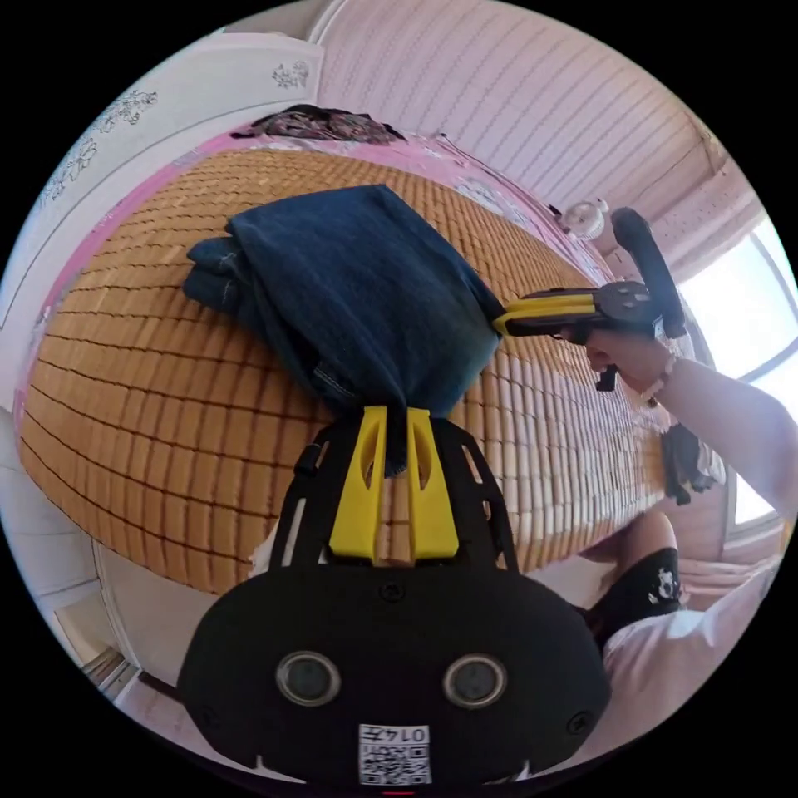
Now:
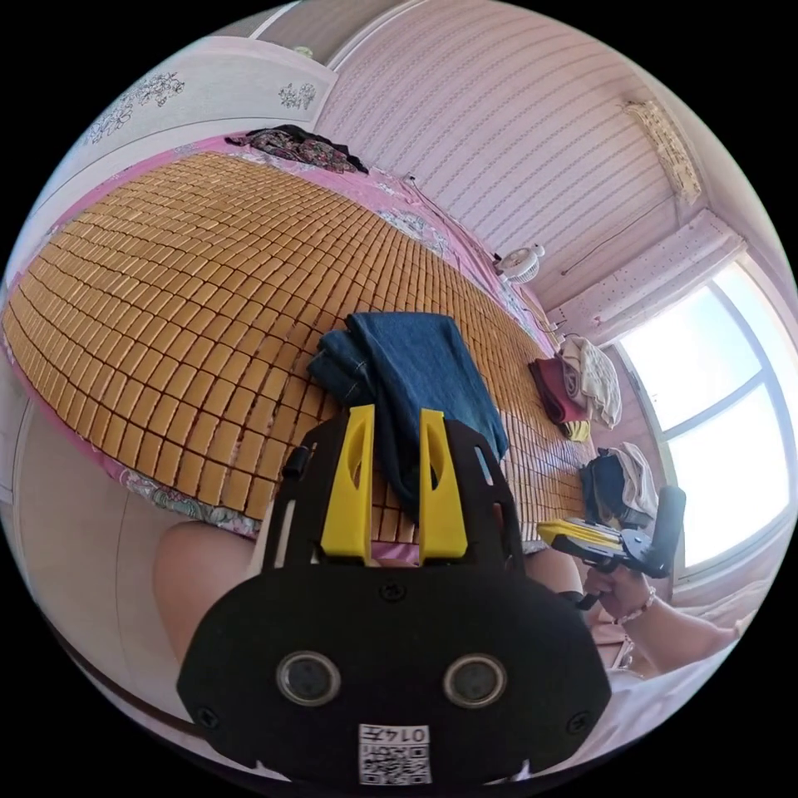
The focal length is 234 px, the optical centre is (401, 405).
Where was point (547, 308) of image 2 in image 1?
[602, 254]
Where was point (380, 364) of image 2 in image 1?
moved
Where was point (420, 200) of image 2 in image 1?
[465, 159]
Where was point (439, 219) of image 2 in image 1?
[494, 179]
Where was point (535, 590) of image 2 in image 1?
on the gripper
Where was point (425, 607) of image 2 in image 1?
on the gripper
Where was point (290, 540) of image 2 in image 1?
on the gripper
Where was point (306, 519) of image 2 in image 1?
on the gripper
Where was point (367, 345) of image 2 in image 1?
moved
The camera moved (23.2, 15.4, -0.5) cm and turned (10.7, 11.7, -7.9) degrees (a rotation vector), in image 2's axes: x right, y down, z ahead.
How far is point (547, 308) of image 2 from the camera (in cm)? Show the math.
Match in image 1: (602, 254)
Lens distortion: too large to triangulate
Estimated depth ≈ 219.0 cm
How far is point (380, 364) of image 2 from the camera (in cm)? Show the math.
Match in image 1: it moved, so can't triangulate
Estimated depth ≈ 30.4 cm
